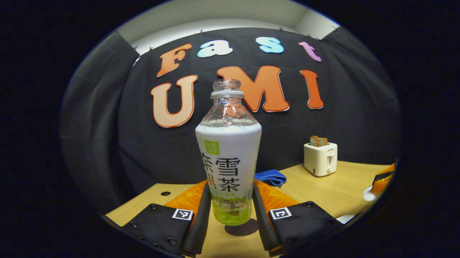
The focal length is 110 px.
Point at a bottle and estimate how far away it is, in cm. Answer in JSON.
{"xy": [229, 128], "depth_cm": 7.5}
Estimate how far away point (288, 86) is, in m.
0.50
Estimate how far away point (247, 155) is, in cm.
8.2
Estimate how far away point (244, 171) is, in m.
0.09
